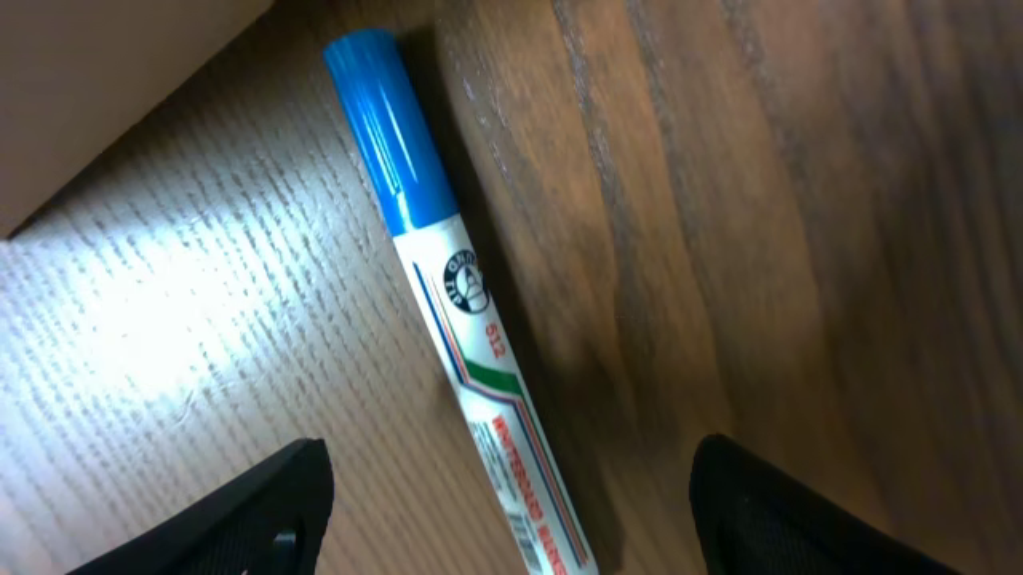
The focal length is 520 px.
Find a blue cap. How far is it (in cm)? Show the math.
Position in the image: (394, 138)
Opposite edges: (353, 32), (426, 225)
Size in the image = √((426 − 353)² + (225 − 32)²) = 206 px
Real size ≈ 3.8 cm
Distance from the camera = focal length × real size ÷ size in the image = 520 × 3.8 ÷ 206 = 9.6 cm
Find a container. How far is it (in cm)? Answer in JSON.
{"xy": [111, 80], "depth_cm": 9.3}
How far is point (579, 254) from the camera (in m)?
0.116
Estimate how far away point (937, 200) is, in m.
0.110
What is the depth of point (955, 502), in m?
0.127
